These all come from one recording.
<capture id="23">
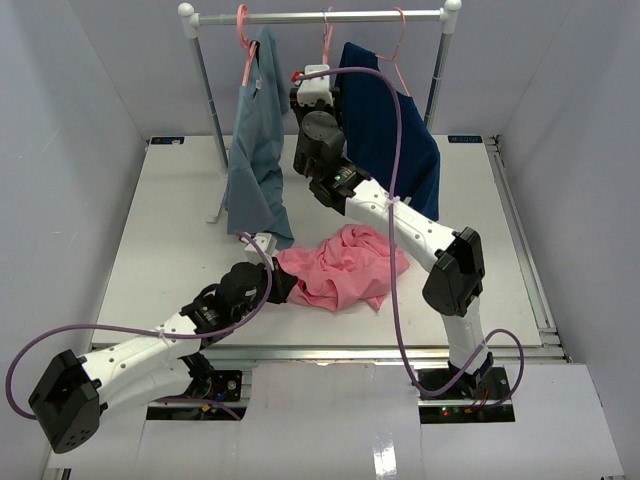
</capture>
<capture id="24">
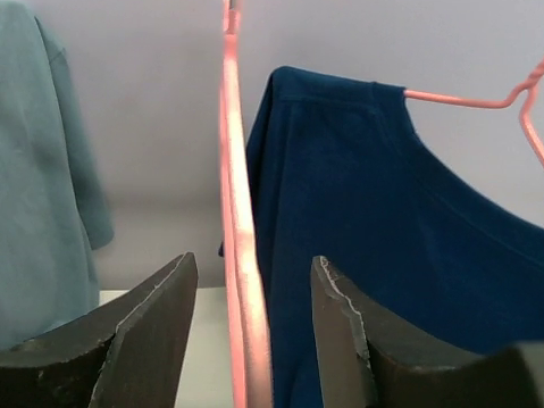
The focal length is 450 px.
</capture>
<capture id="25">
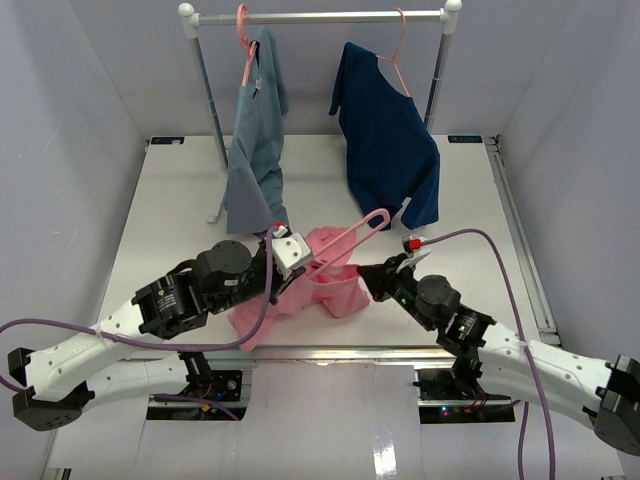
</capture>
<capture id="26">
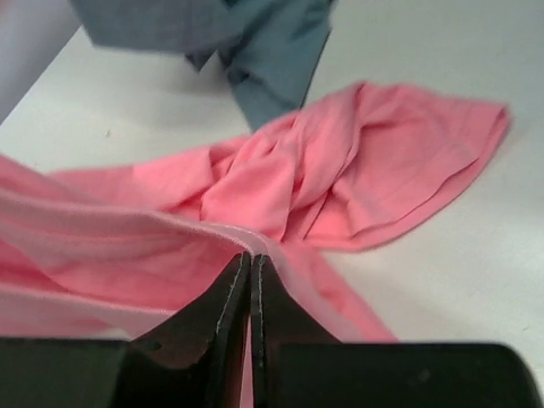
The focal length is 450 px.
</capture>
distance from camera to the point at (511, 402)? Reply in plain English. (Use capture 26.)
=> From the lens, the point at (511, 402) is about 3.0 cm away.
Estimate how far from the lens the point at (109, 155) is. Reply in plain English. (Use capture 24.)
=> The scene depth at the point at (109, 155) is 48.5 cm.
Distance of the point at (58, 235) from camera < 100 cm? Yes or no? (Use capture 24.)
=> yes
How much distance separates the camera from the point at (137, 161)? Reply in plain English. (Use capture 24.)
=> The point at (137, 161) is at a depth of 49.6 cm.
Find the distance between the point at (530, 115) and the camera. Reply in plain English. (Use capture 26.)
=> The range from the camera to the point at (530, 115) is 31.8 cm.
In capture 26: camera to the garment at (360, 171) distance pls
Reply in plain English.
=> The garment at (360, 171) is at a depth of 34.2 cm.
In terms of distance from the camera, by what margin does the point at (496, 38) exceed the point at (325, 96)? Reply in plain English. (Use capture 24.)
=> The depth gap between the point at (325, 96) and the farther point at (496, 38) is 10.5 cm.
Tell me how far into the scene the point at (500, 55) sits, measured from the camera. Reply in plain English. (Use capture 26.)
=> Seen from the camera, the point at (500, 55) lies at a depth of 35.5 cm.
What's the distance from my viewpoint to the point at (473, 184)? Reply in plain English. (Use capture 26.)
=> The camera sees the point at (473, 184) at a depth of 31.0 cm.
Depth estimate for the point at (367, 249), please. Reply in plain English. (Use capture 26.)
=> From the lens, the point at (367, 249) is about 32.1 cm away.
